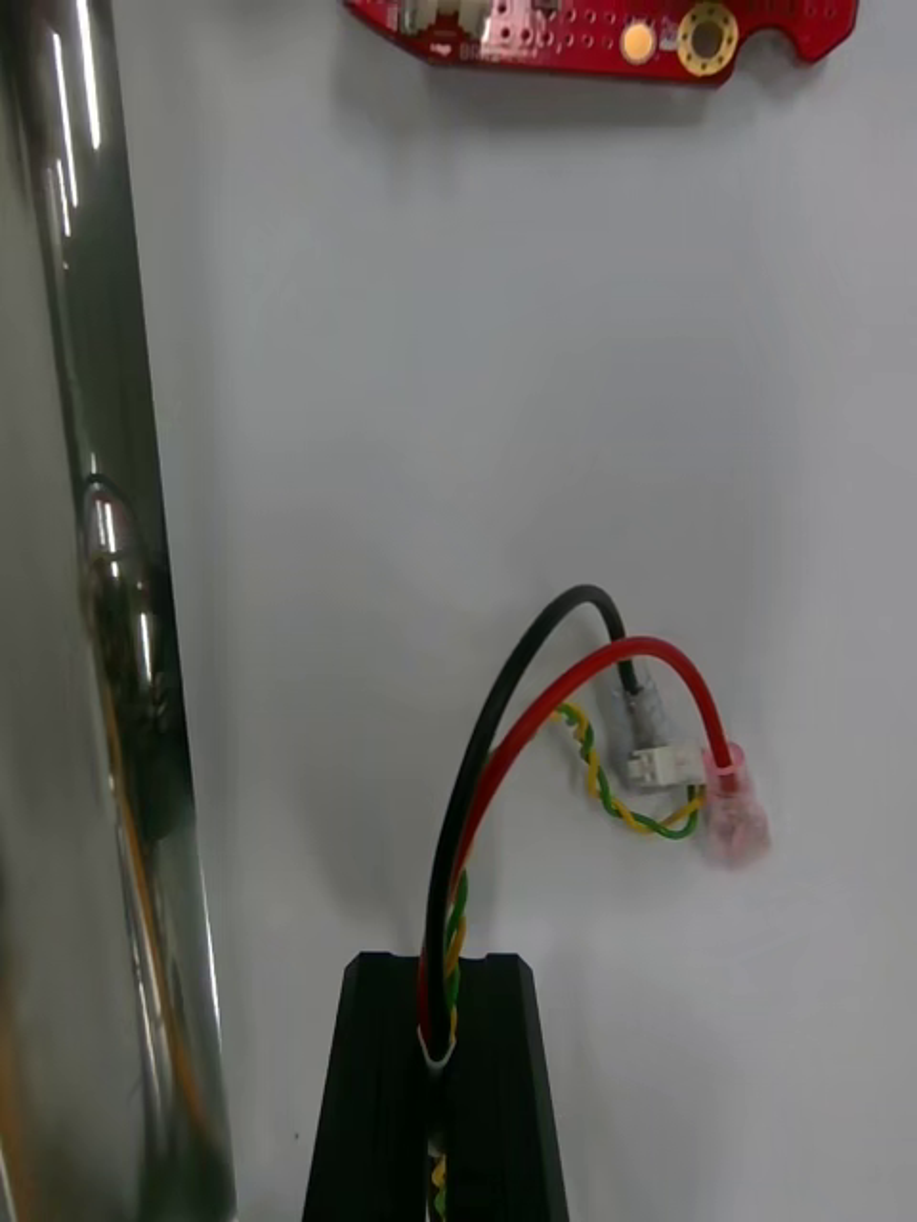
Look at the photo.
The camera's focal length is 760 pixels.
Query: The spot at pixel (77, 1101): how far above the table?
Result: It's 0.7 inches up.
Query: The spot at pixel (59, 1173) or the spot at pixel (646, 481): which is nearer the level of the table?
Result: The spot at pixel (646, 481) is lower.
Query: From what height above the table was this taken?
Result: It's 3.7 inches up.
